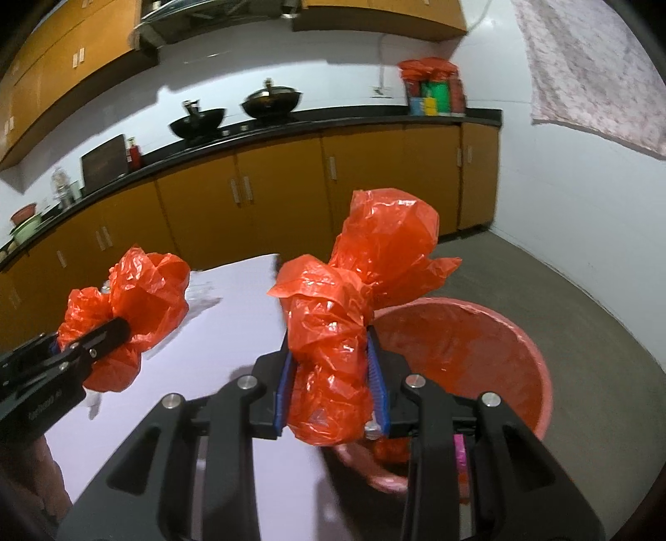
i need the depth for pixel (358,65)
4.2 ft
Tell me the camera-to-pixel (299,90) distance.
4.3 ft
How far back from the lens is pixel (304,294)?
0.3 ft
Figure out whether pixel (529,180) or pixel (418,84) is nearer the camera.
pixel (529,180)
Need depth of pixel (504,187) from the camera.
4.3 ft
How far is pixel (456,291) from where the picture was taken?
3.6 ft
